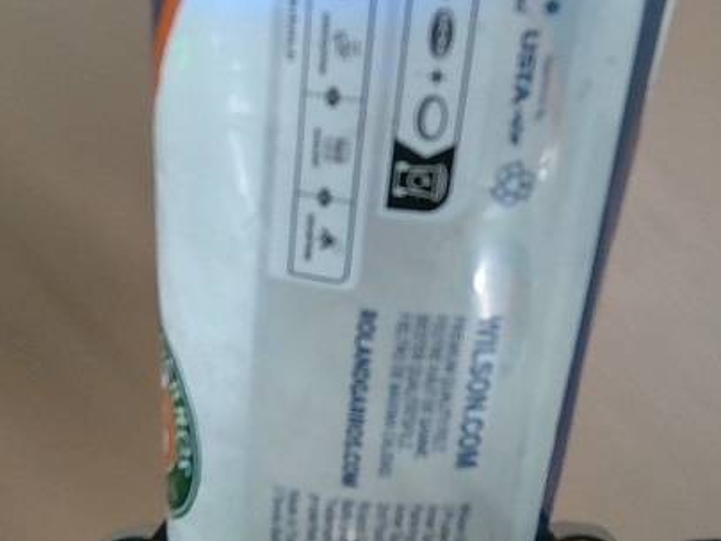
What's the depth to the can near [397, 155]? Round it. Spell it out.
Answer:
eight centimetres
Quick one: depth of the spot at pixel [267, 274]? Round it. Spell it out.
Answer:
eight centimetres
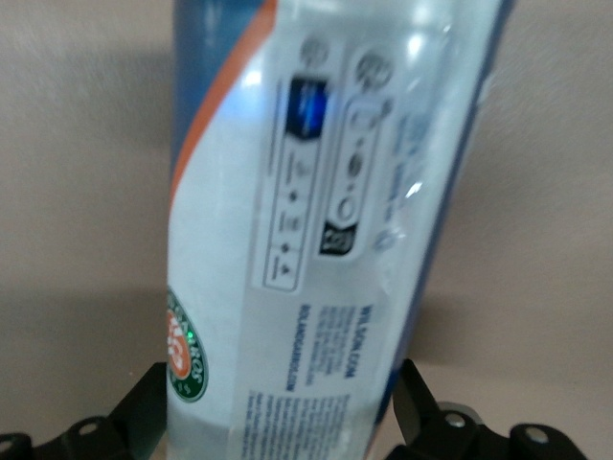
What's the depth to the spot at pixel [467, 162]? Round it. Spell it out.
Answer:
twelve centimetres
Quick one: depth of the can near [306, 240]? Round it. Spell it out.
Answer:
eight centimetres
